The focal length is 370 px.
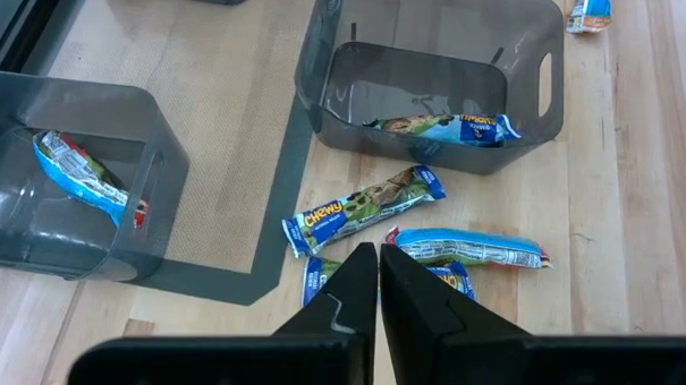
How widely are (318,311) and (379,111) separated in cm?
30.0

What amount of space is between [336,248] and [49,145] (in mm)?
252

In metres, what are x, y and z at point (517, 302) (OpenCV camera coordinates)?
(0.141, 0.089, 0.294)

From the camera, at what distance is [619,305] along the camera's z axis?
0.29 meters

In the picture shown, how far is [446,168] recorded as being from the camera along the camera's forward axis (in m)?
0.33

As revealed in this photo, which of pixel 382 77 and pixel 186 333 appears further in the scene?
pixel 382 77

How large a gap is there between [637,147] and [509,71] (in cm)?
13.8

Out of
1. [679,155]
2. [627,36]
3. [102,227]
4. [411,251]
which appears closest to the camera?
[411,251]

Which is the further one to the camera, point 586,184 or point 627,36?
point 627,36

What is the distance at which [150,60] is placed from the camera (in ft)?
1.20

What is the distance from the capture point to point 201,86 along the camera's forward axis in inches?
14.04

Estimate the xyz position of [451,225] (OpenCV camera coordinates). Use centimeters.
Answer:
(9.3, 2.9, 31.4)

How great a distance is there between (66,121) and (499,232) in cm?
38.8

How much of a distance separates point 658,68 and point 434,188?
0.28 metres

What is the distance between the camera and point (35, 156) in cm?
32.8

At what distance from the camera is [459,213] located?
0.32 m

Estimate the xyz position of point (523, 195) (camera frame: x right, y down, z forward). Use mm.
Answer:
(160, 2, 323)

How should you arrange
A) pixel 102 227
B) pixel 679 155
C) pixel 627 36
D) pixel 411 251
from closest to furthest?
pixel 411 251 < pixel 102 227 < pixel 679 155 < pixel 627 36

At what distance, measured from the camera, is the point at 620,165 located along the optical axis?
33.4 centimetres

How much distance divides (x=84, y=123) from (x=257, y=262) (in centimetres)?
19.6

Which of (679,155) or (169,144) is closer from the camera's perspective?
(169,144)

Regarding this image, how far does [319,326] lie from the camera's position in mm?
60

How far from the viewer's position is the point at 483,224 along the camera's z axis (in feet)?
1.03
